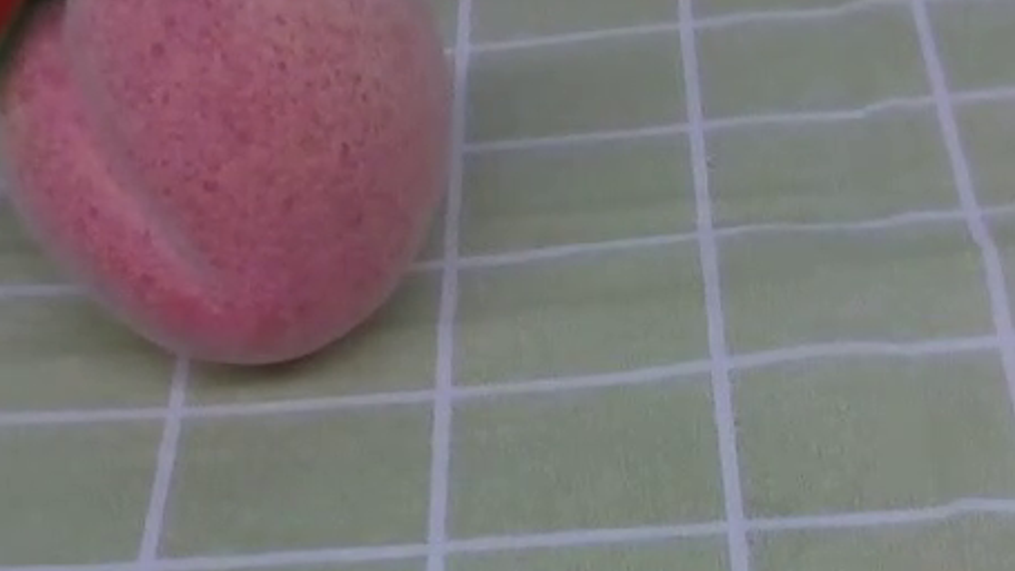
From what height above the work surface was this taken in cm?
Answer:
Approximately 22.8 cm.
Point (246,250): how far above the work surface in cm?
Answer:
Approximately 3.6 cm.
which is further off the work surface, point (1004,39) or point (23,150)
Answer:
Point (23,150).
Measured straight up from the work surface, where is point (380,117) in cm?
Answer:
Approximately 4.7 cm.
